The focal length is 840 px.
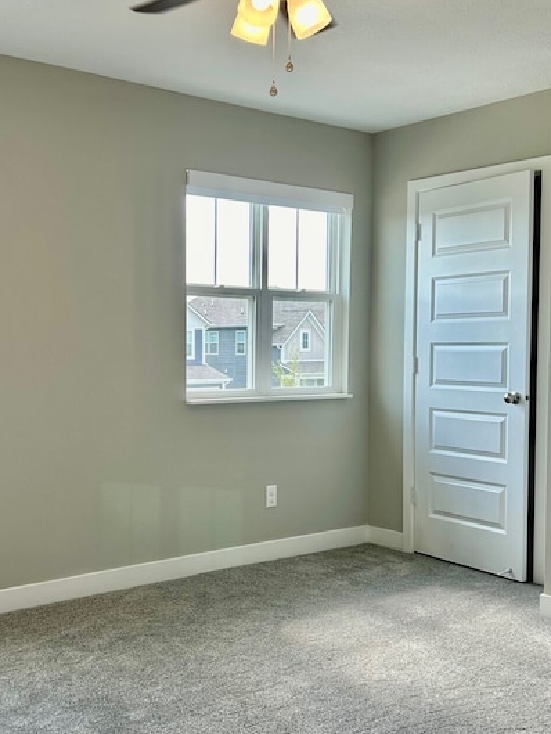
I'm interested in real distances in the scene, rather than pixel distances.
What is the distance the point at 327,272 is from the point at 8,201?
206 cm

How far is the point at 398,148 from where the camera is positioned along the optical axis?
201 inches

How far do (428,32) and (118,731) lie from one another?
288 centimetres

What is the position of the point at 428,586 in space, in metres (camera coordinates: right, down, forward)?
(0.77, 1.11, 4.31)

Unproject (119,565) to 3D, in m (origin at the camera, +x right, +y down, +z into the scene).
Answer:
(-0.78, 0.99, 4.16)

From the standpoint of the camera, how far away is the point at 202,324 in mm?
4527

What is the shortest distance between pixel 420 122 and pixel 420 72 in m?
0.96

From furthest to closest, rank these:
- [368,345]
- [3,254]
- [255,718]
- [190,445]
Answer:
1. [368,345]
2. [190,445]
3. [3,254]
4. [255,718]

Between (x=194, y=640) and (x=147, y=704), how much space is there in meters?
0.63

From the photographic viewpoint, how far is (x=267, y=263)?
477 centimetres

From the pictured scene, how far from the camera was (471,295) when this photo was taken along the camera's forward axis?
4662 millimetres

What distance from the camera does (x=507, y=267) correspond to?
4.48 meters

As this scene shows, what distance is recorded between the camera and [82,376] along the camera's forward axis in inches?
158

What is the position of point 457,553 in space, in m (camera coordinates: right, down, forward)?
(1.01, 1.03, 4.74)

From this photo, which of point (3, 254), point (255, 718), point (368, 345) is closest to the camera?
point (255, 718)

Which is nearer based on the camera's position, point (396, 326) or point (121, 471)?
point (121, 471)

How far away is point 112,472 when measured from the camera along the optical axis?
4.13 metres

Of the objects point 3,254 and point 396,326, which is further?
point 396,326

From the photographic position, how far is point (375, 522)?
5261 mm

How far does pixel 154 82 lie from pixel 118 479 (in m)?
1.97

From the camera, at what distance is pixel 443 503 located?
483 cm

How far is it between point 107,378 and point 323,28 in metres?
2.18

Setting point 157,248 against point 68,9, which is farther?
point 157,248
